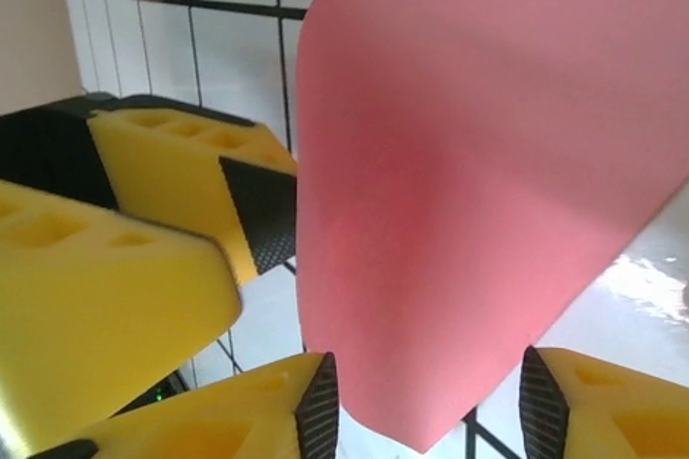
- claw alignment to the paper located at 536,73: Right: 2.1cm, up: 3.9cm.
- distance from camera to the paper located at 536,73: 11.1cm.
